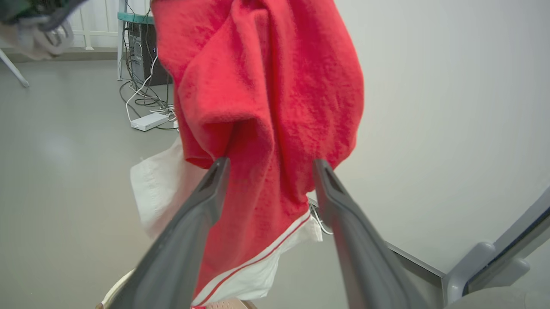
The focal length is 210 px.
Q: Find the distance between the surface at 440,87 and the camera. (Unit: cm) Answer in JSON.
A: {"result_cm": 49.3}
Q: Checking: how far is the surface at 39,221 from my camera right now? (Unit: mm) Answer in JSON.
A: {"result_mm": 611}
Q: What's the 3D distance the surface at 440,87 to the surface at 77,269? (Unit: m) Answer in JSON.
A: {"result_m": 1.020}
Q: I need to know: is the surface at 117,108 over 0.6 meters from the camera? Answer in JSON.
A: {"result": true}
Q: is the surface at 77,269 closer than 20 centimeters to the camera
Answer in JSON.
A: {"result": false}
